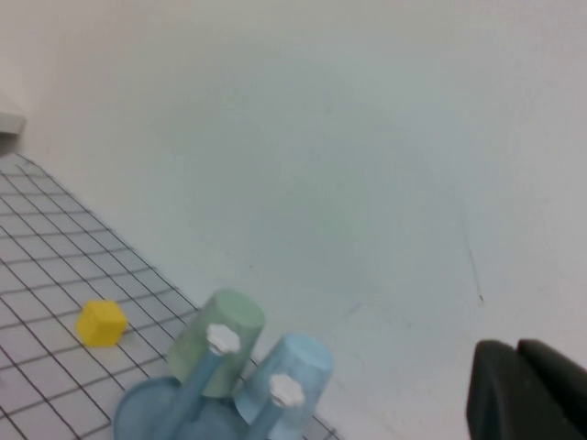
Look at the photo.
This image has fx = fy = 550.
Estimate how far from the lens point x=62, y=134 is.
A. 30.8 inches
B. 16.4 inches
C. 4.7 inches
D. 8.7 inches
A

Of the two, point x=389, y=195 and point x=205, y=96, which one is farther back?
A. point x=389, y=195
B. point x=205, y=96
B

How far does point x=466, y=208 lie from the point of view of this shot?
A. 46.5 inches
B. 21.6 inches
B

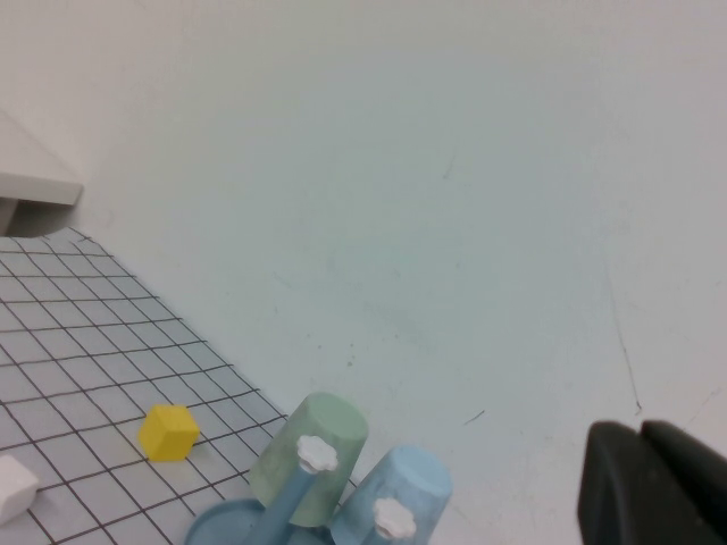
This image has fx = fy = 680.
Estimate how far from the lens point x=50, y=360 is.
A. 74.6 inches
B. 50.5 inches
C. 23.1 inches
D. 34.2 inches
C

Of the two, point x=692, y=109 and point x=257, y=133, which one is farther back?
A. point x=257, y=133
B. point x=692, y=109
A

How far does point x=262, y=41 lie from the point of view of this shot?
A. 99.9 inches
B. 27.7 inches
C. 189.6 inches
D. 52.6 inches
B

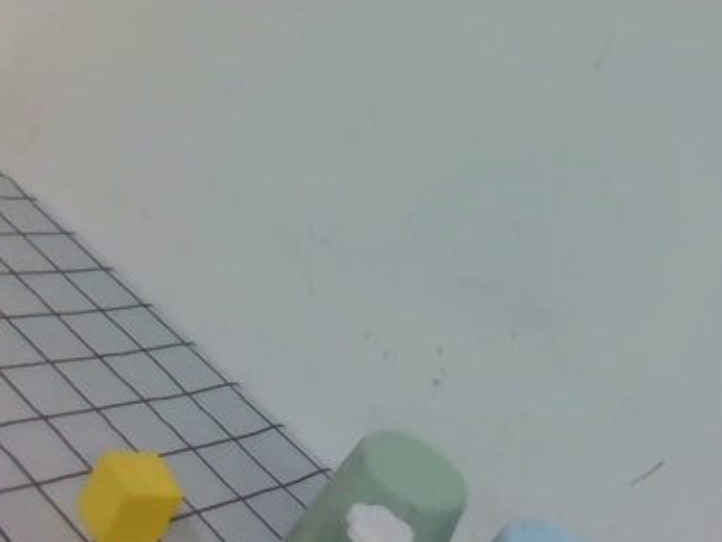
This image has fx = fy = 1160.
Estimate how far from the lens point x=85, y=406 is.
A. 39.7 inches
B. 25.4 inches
B

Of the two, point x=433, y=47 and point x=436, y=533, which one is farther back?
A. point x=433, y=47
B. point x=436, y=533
A

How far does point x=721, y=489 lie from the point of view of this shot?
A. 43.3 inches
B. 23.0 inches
B

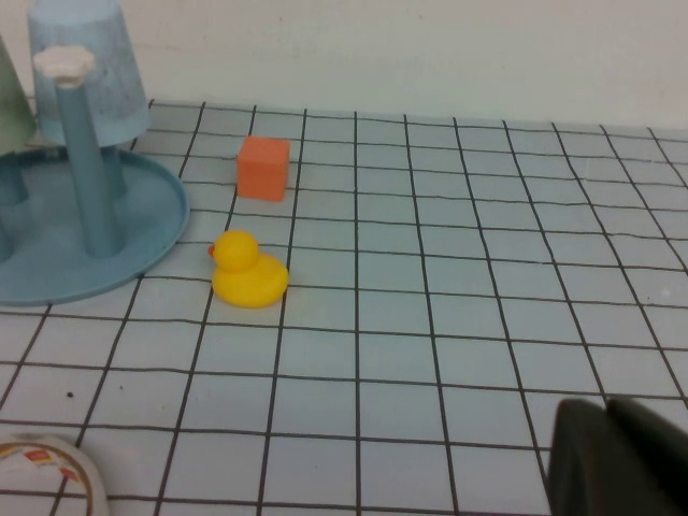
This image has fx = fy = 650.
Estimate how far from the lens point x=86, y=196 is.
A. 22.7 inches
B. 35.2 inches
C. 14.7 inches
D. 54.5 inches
C

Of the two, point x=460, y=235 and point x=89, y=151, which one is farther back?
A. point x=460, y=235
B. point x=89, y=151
A

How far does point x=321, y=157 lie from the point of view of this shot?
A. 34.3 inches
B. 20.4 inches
B

